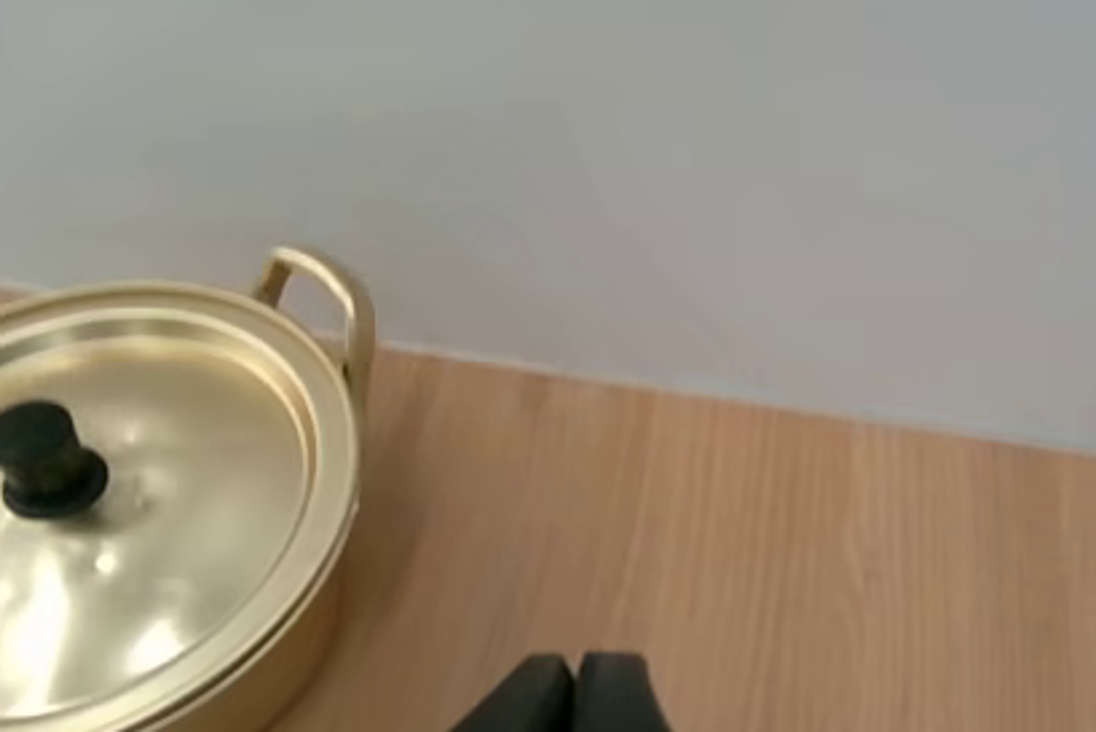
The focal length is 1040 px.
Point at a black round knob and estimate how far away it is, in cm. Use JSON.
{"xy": [57, 478], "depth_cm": 28.9}
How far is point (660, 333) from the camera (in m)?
0.412
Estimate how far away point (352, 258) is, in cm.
40.9
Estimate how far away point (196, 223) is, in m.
0.408
